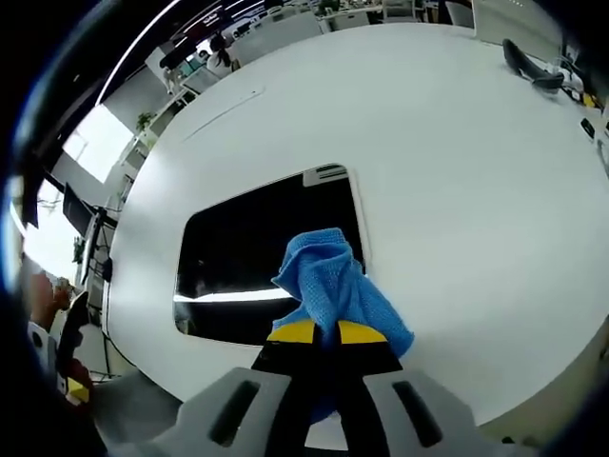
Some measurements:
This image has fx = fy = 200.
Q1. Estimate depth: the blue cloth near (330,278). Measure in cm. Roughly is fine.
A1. 10

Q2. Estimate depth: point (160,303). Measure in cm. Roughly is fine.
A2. 21

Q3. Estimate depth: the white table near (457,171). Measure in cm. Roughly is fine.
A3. 14

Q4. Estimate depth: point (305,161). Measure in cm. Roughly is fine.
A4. 20

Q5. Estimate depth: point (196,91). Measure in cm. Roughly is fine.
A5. 150

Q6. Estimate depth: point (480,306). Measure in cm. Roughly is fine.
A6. 10

